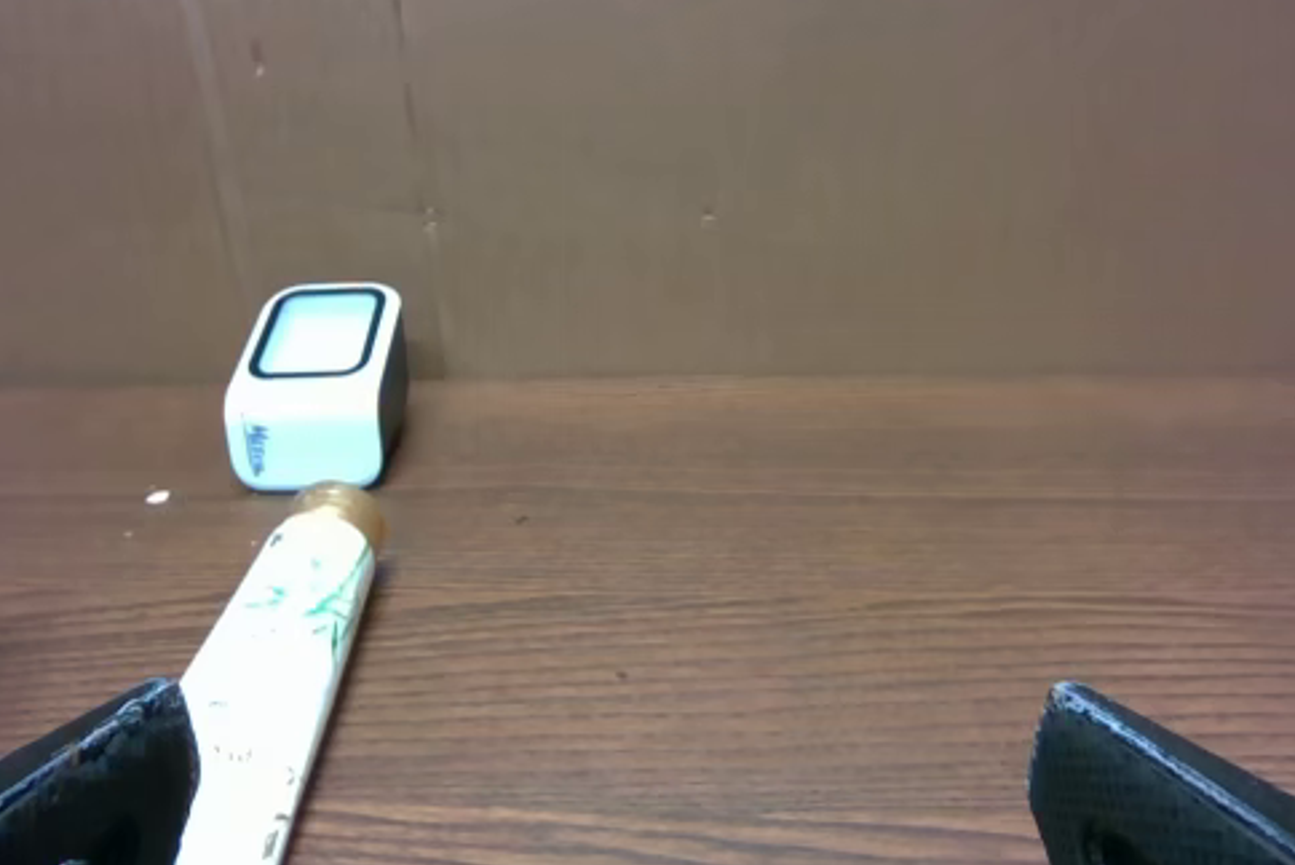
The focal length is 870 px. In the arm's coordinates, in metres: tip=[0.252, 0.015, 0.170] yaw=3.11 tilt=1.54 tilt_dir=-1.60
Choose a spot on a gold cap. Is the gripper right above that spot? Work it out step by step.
Gold cap: pixel (327, 496)
Going straight down, the gripper lands: below the image
Error right in the image ≈ -0.148 m
Error up in the image ≈ 0.291 m
Image right, in the arm's axes = (cos(yaw), sin(yaw)) = (cos(3.11), sin(3.11)) = (-1.000, 0.032)
Image up, in the arm's axes = (-sin(yaw), cos(yaw)) = (-0.032, -1.000)
Move = error right × image right + error up × image up = -0.148 × (-1.000, 0.032) + 0.291 × (-0.032, -1.000) = (0.139, -0.296) m
New position = tip + move = (0.252, 0.015) + (0.139, -0.296) = (0.391, -0.281) m
Length of the move = √(0.139² + (-0.296)²) = 0.327 m
Lined up (within 0.02 m)? 0.327 ≥ 0.02, so no
